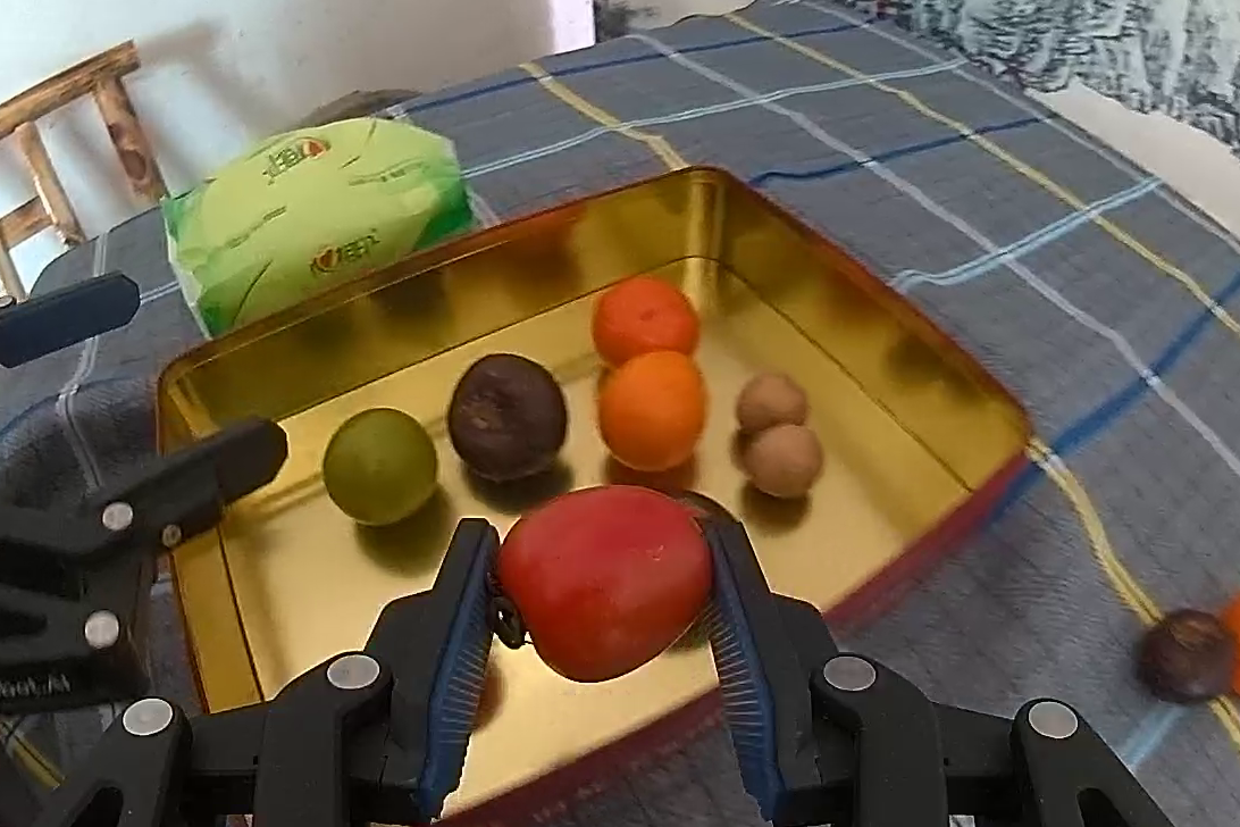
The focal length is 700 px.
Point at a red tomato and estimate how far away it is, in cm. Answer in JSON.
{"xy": [603, 581], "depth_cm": 10.1}
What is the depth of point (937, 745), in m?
0.061
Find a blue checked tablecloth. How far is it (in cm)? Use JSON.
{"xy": [1163, 291], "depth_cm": 29.7}
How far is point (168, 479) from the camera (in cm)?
12.9
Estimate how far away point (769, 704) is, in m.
0.074
